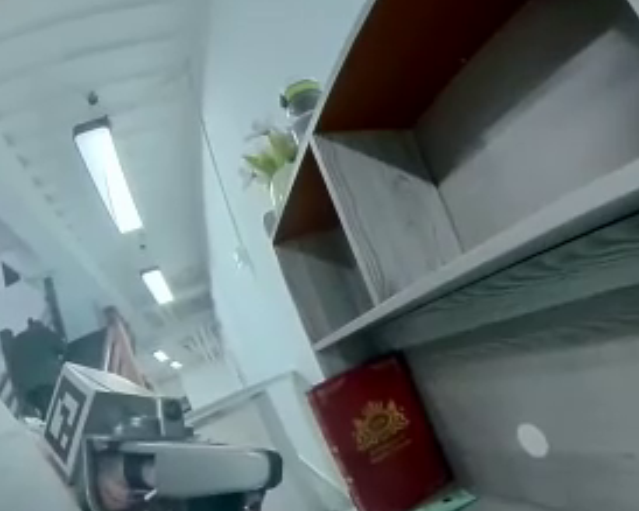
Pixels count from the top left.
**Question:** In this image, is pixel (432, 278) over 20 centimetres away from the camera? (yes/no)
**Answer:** yes

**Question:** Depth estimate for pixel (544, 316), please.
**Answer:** 30.0 centimetres

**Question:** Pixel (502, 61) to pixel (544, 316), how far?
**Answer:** 25.4 centimetres

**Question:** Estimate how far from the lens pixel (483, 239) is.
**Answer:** 37.0 centimetres

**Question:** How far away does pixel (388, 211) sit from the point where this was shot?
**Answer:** 39.7 centimetres

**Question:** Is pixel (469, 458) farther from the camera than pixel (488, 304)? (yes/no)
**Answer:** yes

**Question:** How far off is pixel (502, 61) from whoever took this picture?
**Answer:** 30.8 centimetres

